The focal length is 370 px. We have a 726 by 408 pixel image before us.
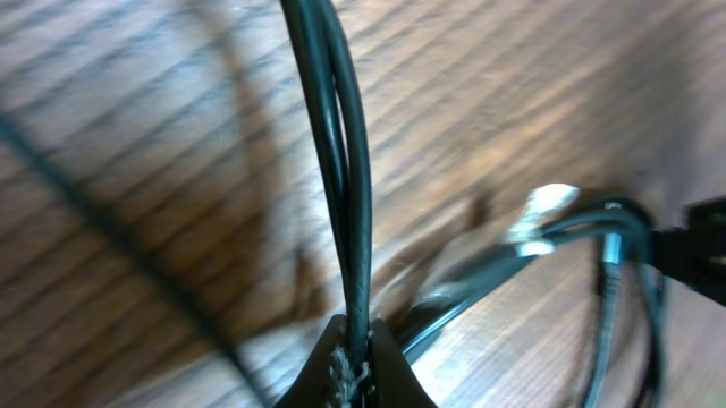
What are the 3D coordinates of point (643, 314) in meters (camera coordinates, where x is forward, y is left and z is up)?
(0.172, -0.132, -0.052)

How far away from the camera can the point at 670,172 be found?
0.550ft

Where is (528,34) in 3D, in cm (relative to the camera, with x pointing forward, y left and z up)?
(12.5, -5.6, 5.9)

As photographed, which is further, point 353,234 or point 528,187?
point 528,187

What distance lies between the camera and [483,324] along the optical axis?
0.133 meters

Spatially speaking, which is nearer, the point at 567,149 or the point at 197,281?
the point at 197,281

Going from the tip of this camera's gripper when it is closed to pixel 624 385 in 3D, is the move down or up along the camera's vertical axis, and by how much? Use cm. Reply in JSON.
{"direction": "down", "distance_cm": 5.2}

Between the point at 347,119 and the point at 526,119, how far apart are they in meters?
0.081

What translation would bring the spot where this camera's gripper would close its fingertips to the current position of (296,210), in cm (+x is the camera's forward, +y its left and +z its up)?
(0.5, 1.7, 3.2)

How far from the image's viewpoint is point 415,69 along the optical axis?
0.361 ft

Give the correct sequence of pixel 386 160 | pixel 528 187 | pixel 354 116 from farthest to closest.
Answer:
pixel 528 187 > pixel 386 160 > pixel 354 116

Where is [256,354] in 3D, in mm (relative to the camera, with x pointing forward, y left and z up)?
(101, 29, -41)

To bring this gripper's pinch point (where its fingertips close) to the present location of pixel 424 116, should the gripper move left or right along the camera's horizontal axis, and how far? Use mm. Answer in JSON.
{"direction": "right", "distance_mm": 20}

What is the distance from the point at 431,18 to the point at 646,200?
0.129 metres

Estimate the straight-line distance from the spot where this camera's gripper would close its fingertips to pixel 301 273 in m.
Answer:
0.023

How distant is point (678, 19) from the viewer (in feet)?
0.514

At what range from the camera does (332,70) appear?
3.01 inches

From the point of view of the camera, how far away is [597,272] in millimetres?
155

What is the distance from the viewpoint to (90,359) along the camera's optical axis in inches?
3.35

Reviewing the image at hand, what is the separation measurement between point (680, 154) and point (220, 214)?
199 mm

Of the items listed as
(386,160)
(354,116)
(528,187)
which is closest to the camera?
(354,116)

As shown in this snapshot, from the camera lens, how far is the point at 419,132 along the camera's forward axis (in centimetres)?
11.3

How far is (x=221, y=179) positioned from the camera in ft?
0.302

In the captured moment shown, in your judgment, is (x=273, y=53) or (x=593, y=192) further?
(x=593, y=192)

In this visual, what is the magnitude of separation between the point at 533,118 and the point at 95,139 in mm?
131

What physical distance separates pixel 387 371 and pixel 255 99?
2.77 inches

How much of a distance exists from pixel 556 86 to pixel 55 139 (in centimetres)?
15.0
